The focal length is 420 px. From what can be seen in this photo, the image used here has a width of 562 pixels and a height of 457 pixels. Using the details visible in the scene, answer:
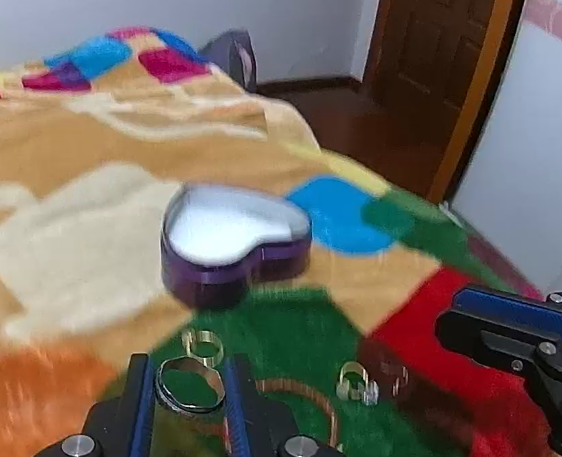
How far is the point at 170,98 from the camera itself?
64.7 cm

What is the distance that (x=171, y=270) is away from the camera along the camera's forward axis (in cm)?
23.8

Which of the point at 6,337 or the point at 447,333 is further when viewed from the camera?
the point at 6,337

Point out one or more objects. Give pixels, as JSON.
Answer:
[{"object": "ring", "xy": [190, 383]}]

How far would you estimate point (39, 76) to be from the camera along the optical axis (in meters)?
0.640

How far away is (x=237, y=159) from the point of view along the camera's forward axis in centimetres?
38.7

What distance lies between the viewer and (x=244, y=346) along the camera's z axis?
0.224 m

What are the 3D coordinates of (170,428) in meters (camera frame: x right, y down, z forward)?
(-0.049, 0.094, 0.174)

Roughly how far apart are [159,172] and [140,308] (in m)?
0.156

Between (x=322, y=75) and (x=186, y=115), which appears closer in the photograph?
(x=186, y=115)

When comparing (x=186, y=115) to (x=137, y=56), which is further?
(x=137, y=56)

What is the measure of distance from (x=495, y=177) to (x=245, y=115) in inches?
36.12

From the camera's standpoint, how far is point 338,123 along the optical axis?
189.2 centimetres

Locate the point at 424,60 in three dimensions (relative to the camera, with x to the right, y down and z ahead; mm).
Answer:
(723, -805, 1827)

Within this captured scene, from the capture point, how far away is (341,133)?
71.32 inches

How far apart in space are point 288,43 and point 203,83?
51.91 inches

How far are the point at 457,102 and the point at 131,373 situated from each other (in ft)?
6.495

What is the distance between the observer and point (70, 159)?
0.320m
